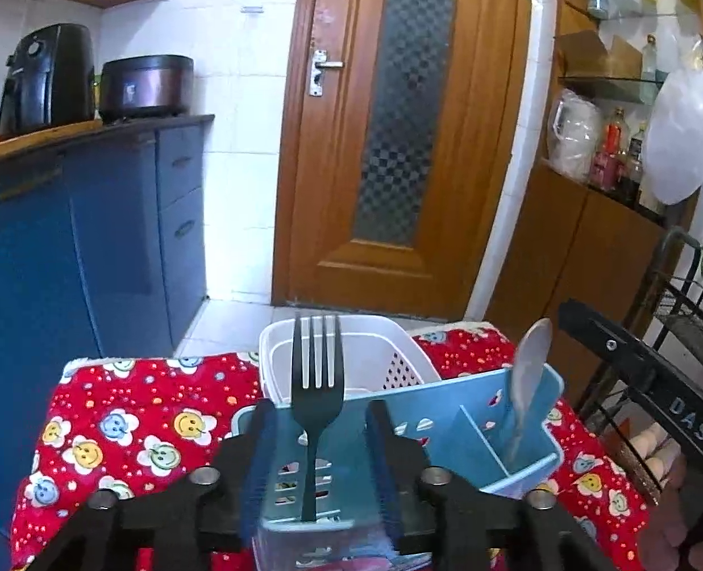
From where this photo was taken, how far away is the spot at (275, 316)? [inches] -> 56.4 in
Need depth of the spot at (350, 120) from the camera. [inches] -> 46.0 in
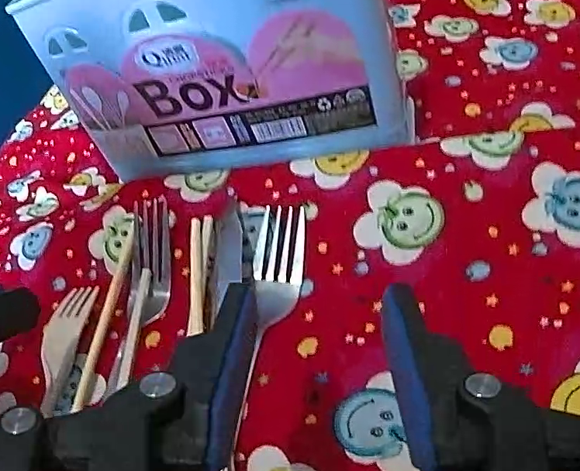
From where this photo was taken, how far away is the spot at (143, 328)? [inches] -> 8.5 in
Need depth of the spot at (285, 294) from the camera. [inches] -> 8.1 in
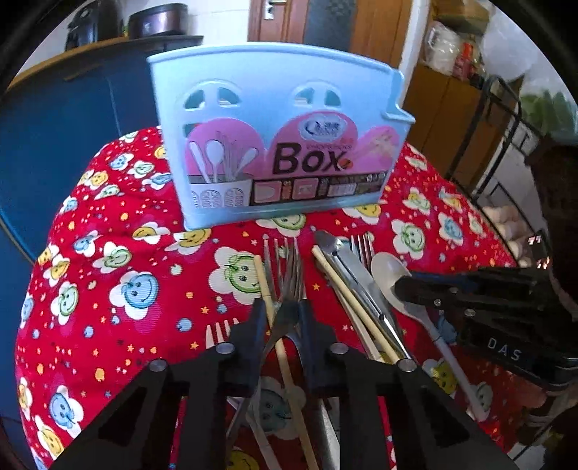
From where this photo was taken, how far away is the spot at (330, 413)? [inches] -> 3.8 in
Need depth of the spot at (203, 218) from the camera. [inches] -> 6.5 in
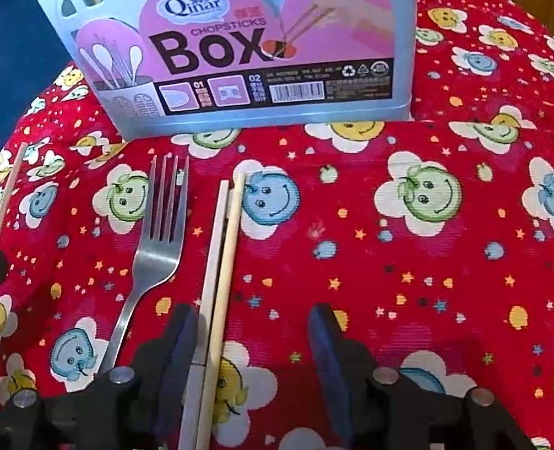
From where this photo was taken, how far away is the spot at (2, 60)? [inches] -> 15.3 in
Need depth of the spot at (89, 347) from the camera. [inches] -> 5.1 in
